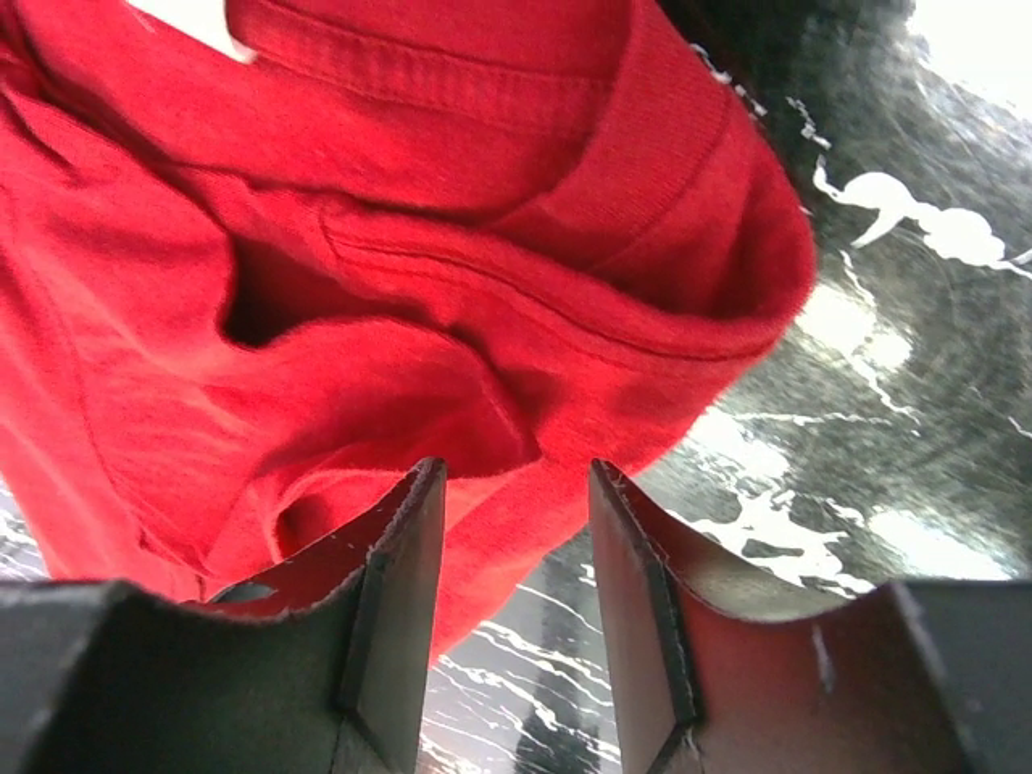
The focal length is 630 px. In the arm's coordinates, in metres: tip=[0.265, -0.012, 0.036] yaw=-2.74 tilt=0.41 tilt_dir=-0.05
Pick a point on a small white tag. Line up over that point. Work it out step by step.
Small white tag: at (213, 28)
Where the gripper would land: (526, 455)
Error right in the image ≈ -0.066 m
Error up in the image ≈ 0.089 m
Image right, in the arm's axes = (cos(yaw), sin(yaw)) = (cos(-2.74), sin(-2.74)) = (-0.920, -0.391)
Image up, in the arm's axes = (-sin(yaw), cos(yaw)) = (0.391, -0.920)
Move = error right * image right + error up * image up = -0.066 * (-0.920, -0.391) + 0.089 * (0.391, -0.920) = (0.096, -0.056) m
New position = tip + move = (0.265, -0.012) + (0.096, -0.056) = (0.361, -0.068) m
Distance to move = sqrt(0.096^2 + (-0.056)^2) = 0.111 m
Lined up before the move (within 0.02 m)? 0.111 >= 0.02, so no
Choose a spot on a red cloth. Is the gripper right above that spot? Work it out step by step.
Red cloth: at (468, 234)
Where the gripper would land: (526, 455)
Error right in the image ≈ -0.016 m
Error up in the image ≈ 0.051 m
Image right, in the arm's axes = (cos(yaw), sin(yaw)) = (cos(-2.74), sin(-2.74)) = (-0.920, -0.391)
Image up, in the arm's axes = (-sin(yaw), cos(yaw)) = (0.391, -0.920)
Move = error right * image right + error up * image up = -0.016 * (-0.920, -0.391) + 0.051 * (0.391, -0.920) = (0.035, -0.041) m
New position = tip + move = (0.265, -0.012) + (0.035, -0.041) = (0.300, -0.053) m
Distance to move = sqrt(0.035^2 + (-0.041)^2) = 0.054 m
Lined up (within 0.02 m)? 0.054 >= 0.02, so no
